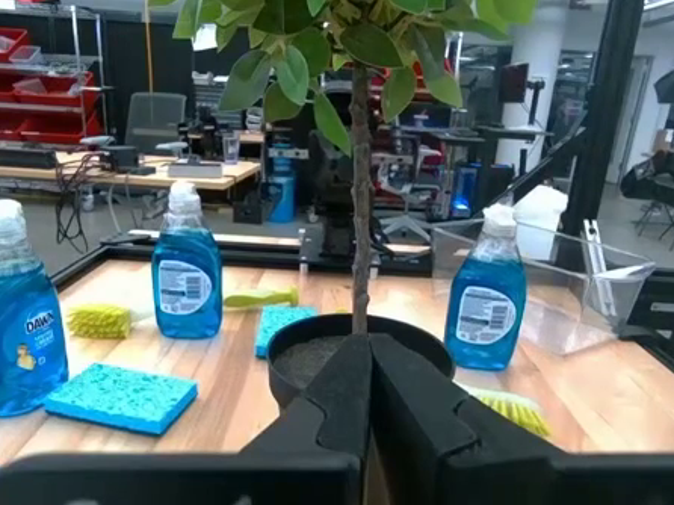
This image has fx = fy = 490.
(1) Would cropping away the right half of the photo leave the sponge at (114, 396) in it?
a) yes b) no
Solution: a
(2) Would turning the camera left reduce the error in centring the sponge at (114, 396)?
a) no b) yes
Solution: b
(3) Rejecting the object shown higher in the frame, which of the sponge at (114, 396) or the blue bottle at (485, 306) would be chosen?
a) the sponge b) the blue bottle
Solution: a
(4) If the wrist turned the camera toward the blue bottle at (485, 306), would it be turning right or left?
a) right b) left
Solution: a
